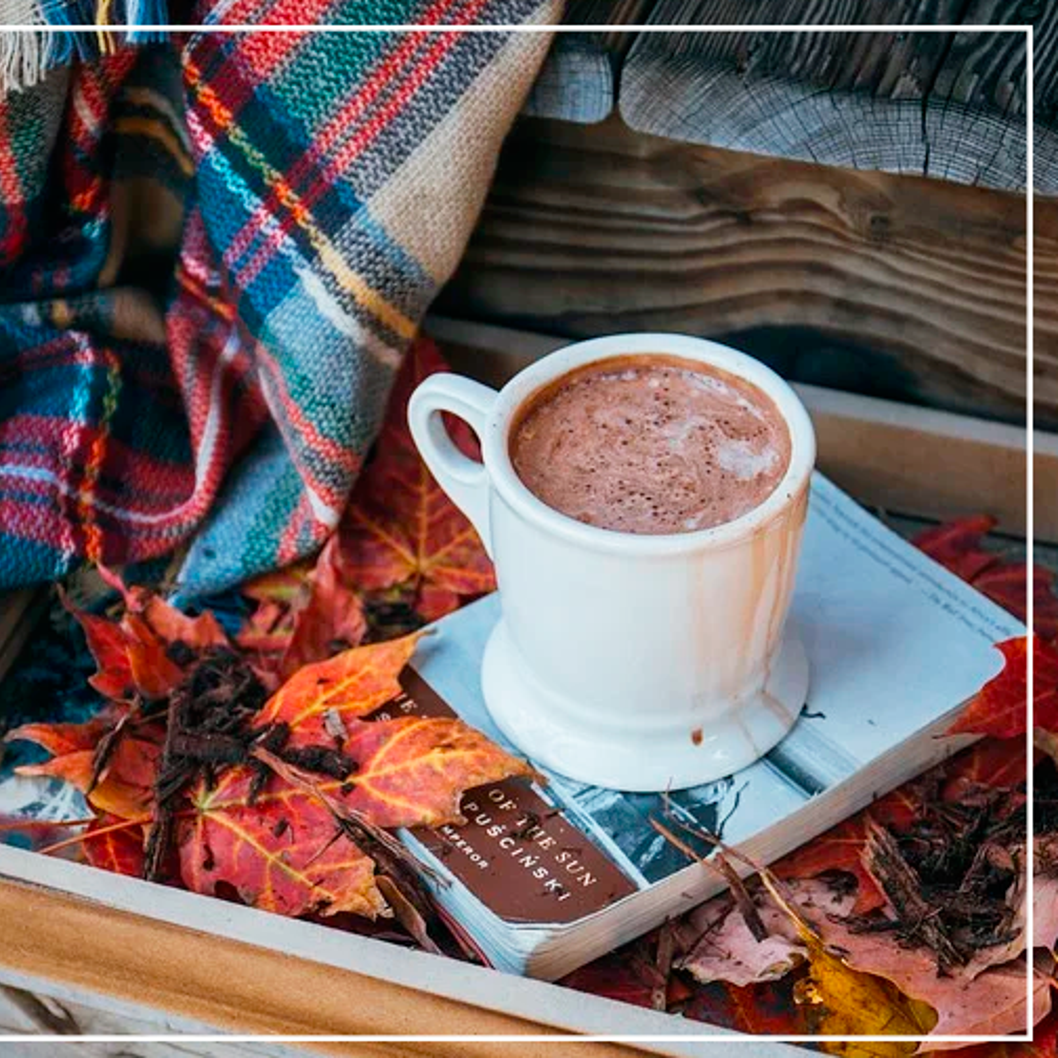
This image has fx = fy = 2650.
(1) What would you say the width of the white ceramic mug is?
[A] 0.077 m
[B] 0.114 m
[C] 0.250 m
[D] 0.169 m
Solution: [B] 0.114 m
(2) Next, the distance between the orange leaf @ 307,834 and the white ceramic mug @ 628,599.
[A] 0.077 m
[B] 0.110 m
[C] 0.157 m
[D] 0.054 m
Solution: [B] 0.110 m
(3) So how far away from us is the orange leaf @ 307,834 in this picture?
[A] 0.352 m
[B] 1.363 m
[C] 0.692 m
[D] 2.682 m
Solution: [C] 0.692 m
